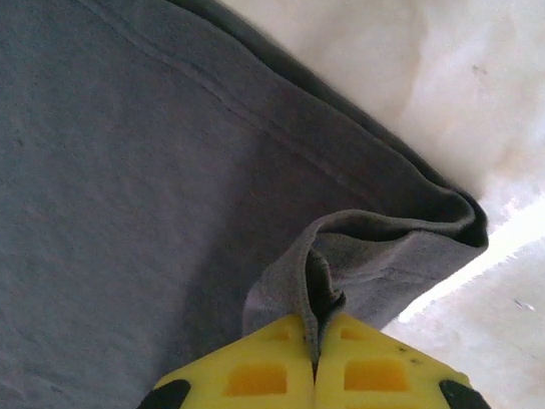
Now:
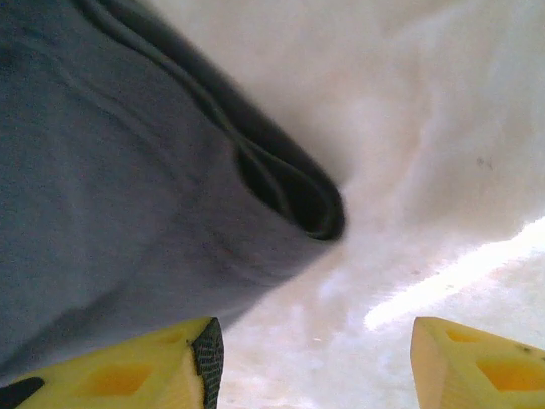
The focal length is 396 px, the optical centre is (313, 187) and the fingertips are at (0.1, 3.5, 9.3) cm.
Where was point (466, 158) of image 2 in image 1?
[464, 69]
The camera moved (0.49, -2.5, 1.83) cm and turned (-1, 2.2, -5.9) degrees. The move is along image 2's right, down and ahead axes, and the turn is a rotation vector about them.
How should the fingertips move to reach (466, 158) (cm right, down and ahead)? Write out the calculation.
In image 1: (464, 69)
Lens distortion: small
With the camera's turn undone = (464, 69) rotated by (1, -2.2, 5.9) degrees = (459, 78)
Shift in y = 78 - 158 = -80 px
Pixels from centre = 78 - 187 = -109 px
Depth = (focal length * move down - pixels from centre * move ahead) / shift = (396 * (-2.5) - (-109) * 1.83) / (-80) = (-990 - (-199.47)) / (-80) = -790.53 / (-80) = 9.9 cm
Right of the camera = (x - centre x) * depth / focal length = (466 - 313) * 9.9 / 396 = 3.8 cm
Down from the camera = (y - centre y) * depth / focal length = (158 - 187) * 9.9 / 396 = -0.7 cm
From the fingertips = (right, down, depth) - fingertips = (3.8, -0.7, 9.9) - (0.1, 3.5, 9.3) = (3.7, -4.2, 0.6) cm
Between the fingers? no
